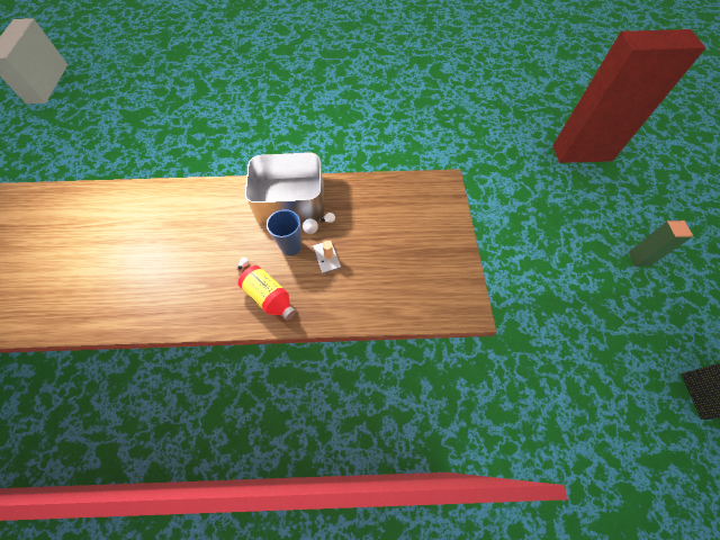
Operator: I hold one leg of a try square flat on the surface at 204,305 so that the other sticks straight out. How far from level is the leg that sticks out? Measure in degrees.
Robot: 90
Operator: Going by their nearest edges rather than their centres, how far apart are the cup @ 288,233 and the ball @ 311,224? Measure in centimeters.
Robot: 2
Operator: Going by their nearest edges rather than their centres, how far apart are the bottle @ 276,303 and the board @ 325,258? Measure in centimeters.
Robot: 10
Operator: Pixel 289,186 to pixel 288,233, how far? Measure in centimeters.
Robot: 18
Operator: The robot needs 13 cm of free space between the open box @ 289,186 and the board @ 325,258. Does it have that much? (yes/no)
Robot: No.
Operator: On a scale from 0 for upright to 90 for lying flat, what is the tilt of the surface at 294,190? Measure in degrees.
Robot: 90
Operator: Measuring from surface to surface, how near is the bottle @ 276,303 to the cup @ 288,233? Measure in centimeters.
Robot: 7
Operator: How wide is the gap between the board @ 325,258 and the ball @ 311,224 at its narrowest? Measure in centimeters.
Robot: 3
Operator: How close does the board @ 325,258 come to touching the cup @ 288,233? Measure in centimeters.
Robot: 3
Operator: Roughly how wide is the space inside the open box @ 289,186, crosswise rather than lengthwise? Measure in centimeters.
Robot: 16
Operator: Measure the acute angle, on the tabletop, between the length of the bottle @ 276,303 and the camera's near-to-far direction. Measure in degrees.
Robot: 47
